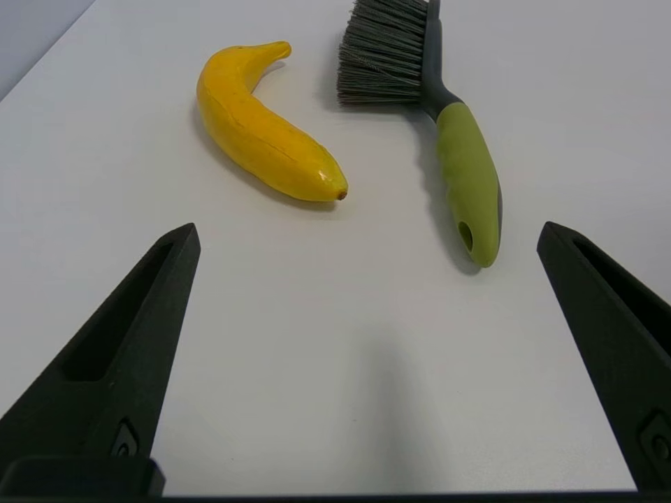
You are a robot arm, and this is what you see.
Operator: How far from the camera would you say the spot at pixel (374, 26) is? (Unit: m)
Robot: About 0.323 m
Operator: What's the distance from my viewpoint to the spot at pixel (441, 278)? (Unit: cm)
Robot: About 21.9 cm
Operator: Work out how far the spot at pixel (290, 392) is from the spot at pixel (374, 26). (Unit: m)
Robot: About 0.264 m
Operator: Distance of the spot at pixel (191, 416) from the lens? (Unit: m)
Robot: About 0.176 m
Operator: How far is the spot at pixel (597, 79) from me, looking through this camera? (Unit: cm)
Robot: About 34.6 cm
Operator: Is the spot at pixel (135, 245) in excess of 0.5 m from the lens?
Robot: No
